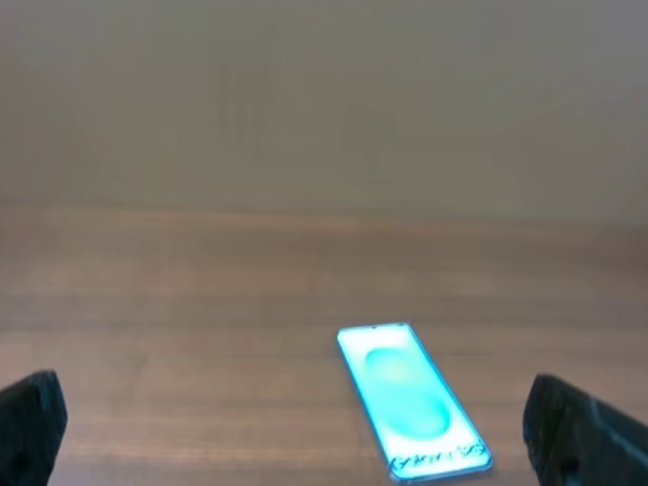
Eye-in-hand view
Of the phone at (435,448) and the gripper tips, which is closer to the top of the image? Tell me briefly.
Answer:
The gripper tips are closer to the top edge than the phone at (435,448).
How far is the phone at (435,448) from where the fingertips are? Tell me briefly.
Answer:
Something like 26.1 centimetres.
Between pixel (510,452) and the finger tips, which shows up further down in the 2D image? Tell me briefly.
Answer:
Pixel (510,452) is further down in the 2D image.
